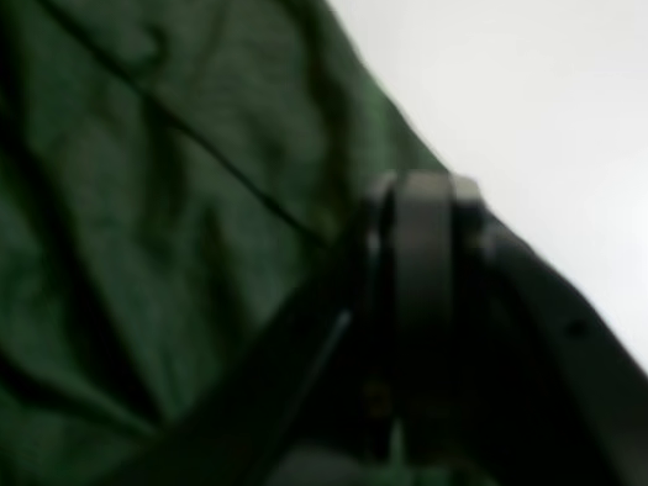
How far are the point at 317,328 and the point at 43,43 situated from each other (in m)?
0.215

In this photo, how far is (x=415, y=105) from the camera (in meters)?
0.271

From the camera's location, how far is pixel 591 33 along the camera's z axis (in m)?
0.289

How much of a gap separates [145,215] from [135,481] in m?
0.184

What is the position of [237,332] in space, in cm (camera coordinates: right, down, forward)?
(-2.6, 2.9, 22.2)

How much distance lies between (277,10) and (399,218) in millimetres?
183

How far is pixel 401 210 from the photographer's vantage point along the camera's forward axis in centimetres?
10.1

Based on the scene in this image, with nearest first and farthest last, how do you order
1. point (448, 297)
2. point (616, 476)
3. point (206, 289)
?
point (616, 476) < point (448, 297) < point (206, 289)

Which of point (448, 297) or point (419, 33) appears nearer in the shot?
point (448, 297)

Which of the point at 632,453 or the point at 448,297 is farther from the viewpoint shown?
the point at 448,297

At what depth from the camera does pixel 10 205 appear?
243 mm

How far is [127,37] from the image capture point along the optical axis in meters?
0.259

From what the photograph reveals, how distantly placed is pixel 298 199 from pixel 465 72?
0.097 meters

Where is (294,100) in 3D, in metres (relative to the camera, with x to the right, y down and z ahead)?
(-0.009, -0.051, 0.249)

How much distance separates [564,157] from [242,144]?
128 millimetres

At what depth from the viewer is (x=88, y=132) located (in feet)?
0.815

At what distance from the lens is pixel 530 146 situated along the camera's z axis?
26.8 cm

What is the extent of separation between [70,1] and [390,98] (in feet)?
0.392

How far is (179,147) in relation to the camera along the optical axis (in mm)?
245

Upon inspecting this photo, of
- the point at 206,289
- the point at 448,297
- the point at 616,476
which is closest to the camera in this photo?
the point at 616,476

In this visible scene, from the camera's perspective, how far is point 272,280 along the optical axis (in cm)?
22.8

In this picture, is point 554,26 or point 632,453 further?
point 554,26

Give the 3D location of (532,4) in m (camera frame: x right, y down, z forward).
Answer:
(0.093, -0.107, 0.293)
